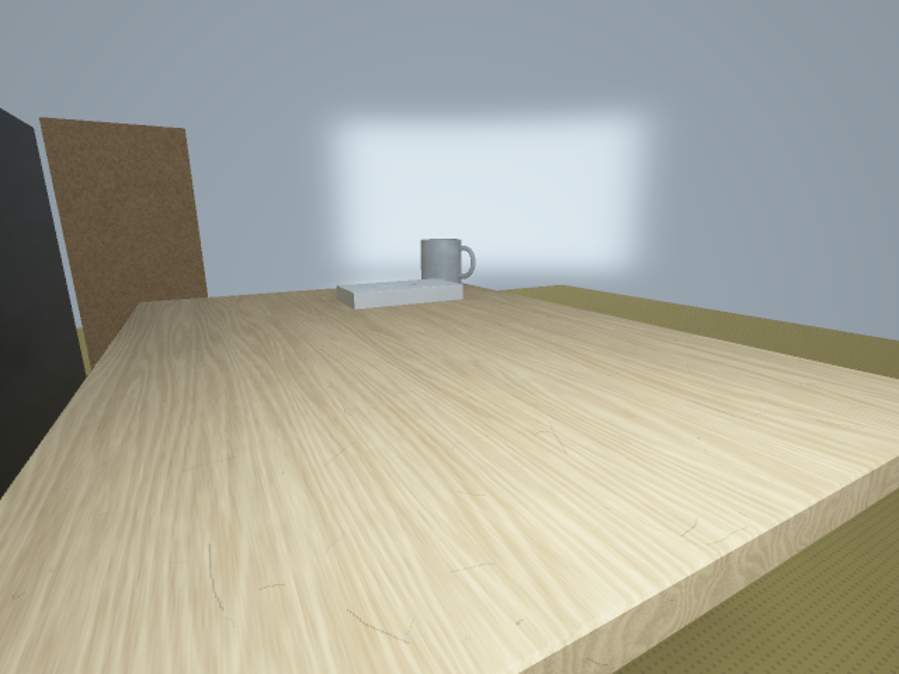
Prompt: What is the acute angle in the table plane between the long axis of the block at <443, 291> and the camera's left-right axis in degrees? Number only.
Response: 28

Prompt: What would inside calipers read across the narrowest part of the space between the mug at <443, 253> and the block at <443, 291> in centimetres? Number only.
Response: 4.4

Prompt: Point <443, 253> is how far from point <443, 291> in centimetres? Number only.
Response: 16.5

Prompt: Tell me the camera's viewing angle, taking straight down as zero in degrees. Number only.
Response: 76

